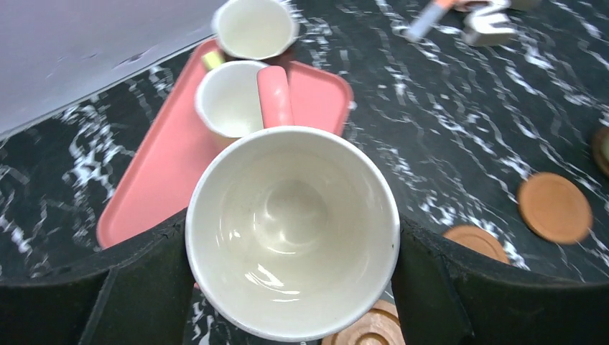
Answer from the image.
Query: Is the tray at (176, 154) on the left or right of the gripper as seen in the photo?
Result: Left
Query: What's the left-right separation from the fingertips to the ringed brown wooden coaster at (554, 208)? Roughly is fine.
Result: Right by 327 millimetres
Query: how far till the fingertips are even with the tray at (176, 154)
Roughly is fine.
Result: Approx. 181 millimetres
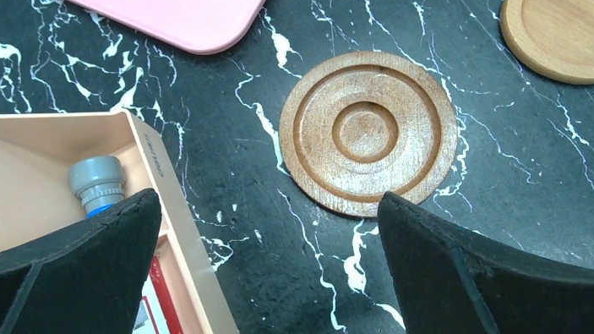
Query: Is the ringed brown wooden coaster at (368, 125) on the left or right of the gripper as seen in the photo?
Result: Right
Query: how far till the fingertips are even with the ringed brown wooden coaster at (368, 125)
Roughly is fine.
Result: Approx. 83 millimetres
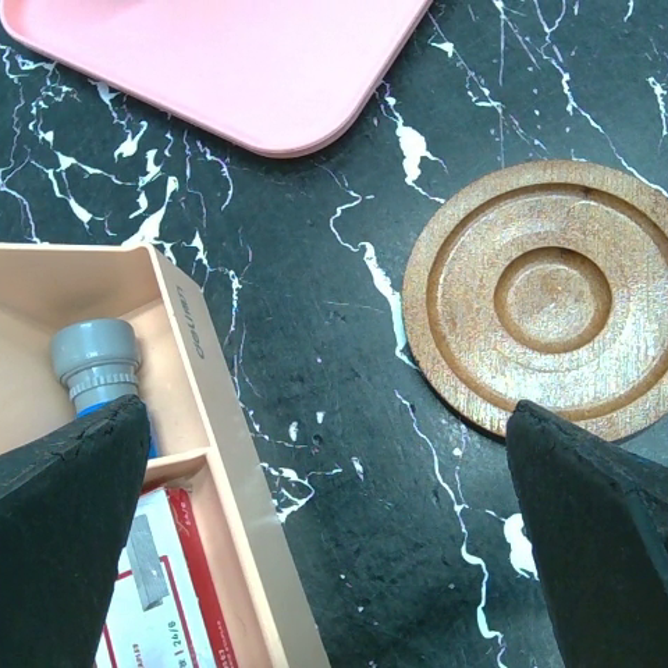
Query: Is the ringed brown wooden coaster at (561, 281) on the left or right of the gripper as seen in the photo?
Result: Right
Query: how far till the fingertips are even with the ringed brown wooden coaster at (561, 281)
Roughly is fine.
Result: Approx. 76 millimetres
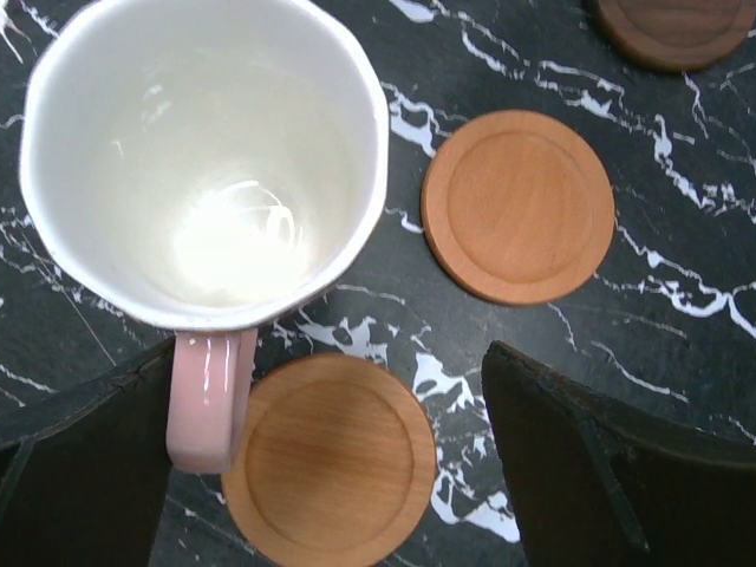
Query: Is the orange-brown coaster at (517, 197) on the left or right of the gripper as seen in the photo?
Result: Right
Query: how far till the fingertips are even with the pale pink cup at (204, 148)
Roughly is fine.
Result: Approx. 41 millimetres
